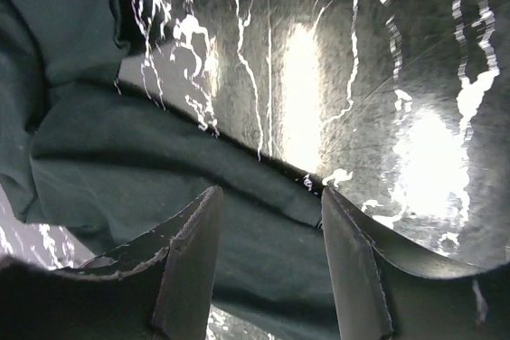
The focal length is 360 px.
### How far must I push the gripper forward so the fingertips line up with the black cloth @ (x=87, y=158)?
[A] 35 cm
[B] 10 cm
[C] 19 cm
B

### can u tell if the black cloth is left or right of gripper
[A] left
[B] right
A

